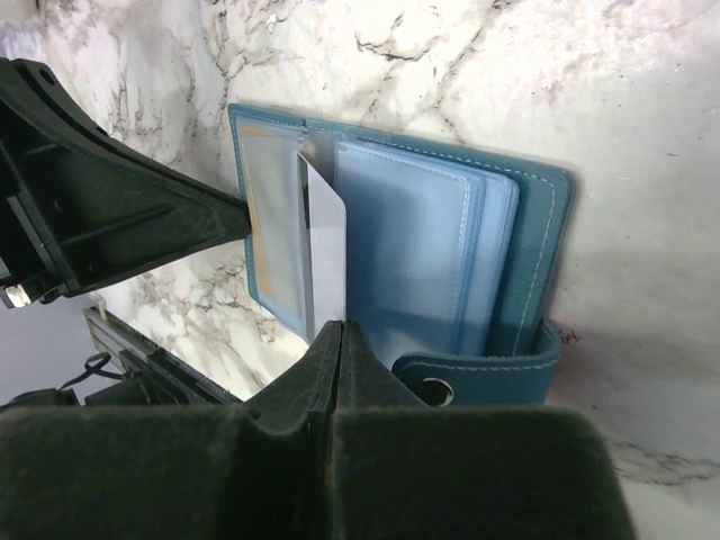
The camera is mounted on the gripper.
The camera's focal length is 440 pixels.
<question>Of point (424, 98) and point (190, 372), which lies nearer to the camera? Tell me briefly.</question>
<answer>Point (424, 98) is the nearer one.</answer>
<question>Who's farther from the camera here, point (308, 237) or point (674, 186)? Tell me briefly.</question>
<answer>That would be point (308, 237).</answer>
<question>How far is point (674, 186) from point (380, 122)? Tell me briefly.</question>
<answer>It's about 87 mm.</answer>
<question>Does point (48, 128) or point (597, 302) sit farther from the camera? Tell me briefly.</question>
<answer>Point (48, 128) lies farther out.</answer>
